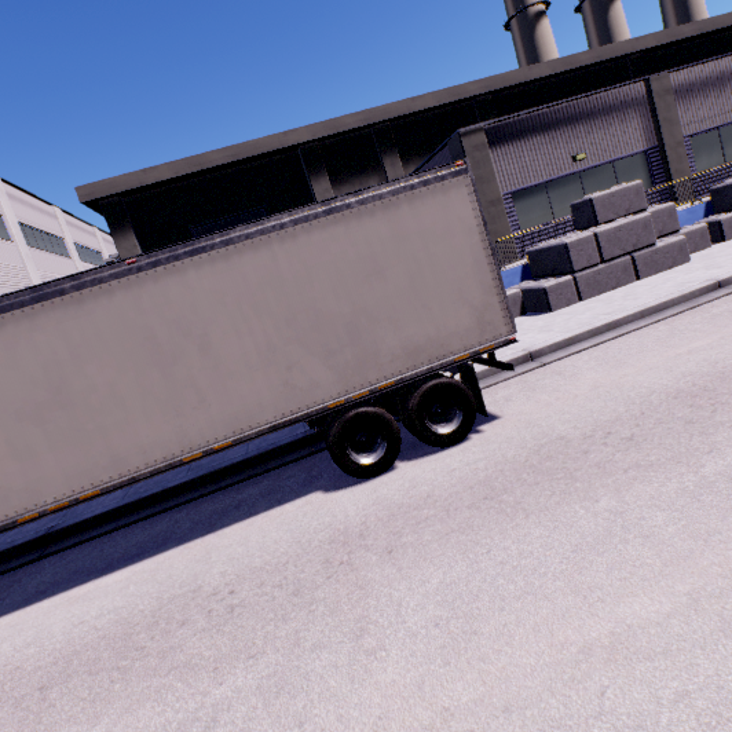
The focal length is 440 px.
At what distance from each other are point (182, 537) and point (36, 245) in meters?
29.4

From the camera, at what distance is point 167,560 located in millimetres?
6158

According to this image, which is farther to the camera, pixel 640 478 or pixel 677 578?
pixel 640 478

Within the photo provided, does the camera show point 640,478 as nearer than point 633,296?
Yes

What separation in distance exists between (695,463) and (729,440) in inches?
22.3

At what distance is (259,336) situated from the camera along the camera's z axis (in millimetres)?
6005

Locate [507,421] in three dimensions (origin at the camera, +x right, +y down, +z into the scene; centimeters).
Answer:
(221, 86, 723)

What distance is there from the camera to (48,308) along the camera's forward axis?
210 inches

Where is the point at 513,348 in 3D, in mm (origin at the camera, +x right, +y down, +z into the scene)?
(3351, -432, 10318)

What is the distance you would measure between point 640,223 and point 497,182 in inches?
190

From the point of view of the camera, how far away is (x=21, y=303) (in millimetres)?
5243

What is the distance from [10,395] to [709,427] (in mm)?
8474

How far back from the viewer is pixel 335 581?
15.4 ft

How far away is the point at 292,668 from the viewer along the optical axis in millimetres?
3790

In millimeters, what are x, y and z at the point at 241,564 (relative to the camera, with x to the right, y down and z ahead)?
(-1552, 2425, 5507)

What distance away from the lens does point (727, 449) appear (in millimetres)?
4911

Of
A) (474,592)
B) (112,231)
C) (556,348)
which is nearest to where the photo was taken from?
(474,592)

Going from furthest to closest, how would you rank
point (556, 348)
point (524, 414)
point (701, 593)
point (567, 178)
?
1. point (567, 178)
2. point (556, 348)
3. point (524, 414)
4. point (701, 593)

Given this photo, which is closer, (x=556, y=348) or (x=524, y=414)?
(x=524, y=414)

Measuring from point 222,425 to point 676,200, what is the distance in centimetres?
1958

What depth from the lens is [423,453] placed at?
23.1ft

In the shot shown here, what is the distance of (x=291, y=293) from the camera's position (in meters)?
6.03

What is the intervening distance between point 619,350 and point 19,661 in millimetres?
10298
